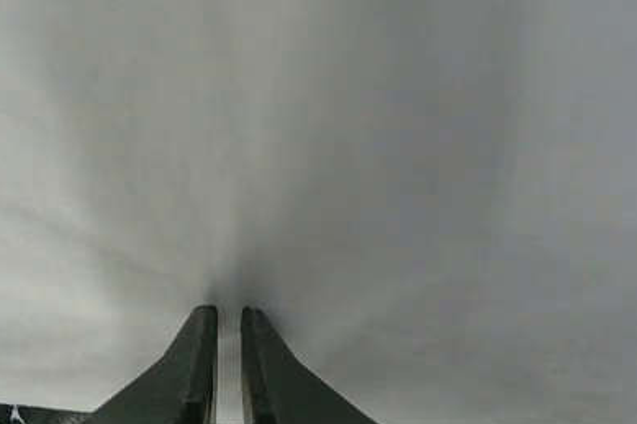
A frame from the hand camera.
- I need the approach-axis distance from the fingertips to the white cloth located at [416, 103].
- Still 1.7cm.
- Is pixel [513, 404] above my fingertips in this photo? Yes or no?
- No.
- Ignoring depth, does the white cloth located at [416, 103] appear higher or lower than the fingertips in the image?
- In the image, the white cloth located at [416, 103] appears higher than the fingertips.
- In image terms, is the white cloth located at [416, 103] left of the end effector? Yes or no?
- no
